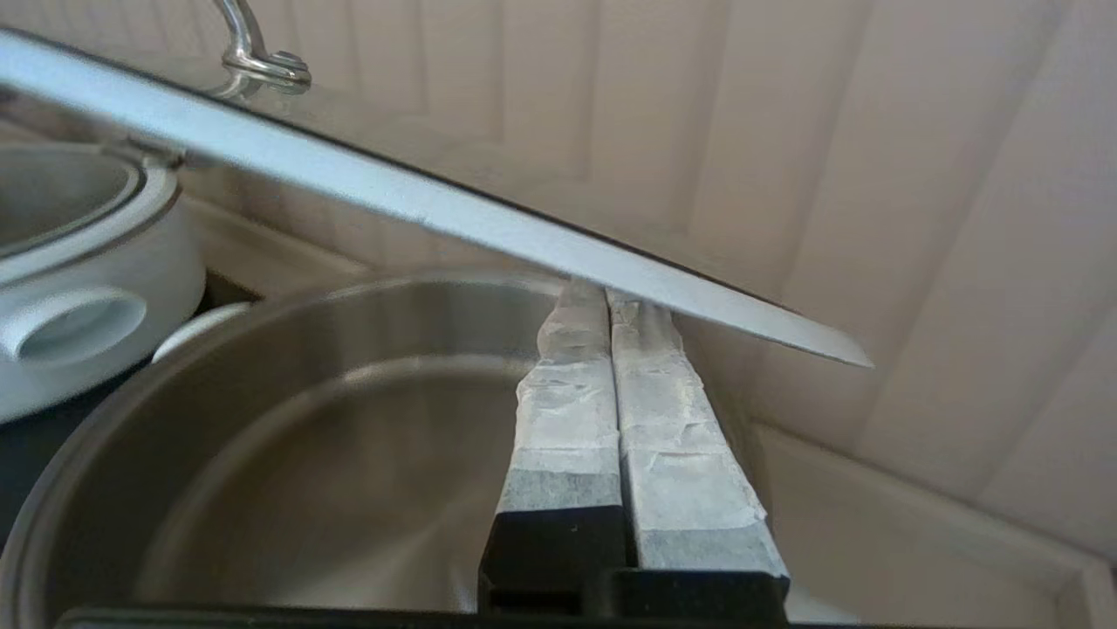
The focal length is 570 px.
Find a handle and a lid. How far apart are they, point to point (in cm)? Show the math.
Handle: at (71, 326), depth ≈ 40.3 cm
Lid: at (67, 184), depth ≈ 55.3 cm
Gap across the image ≈ 19.3 cm
Depth gap = 55.3 − 40.3 = 15.0 cm
Total distance = √(gap across the image² + depth gap²) = √(19.3² + 15.0²) = 24.4 cm
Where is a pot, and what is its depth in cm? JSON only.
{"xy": [102, 272], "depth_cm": 41.6}
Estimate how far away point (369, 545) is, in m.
0.33
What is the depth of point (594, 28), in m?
0.35
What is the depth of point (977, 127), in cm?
27.5
